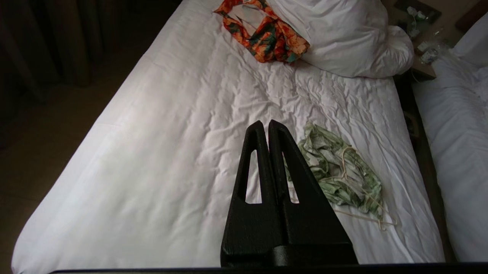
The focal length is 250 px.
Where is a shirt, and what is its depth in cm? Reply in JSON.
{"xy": [335, 171], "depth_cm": 78.0}
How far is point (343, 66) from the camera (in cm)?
114.0
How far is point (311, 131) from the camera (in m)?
0.772
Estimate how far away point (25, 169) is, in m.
1.052
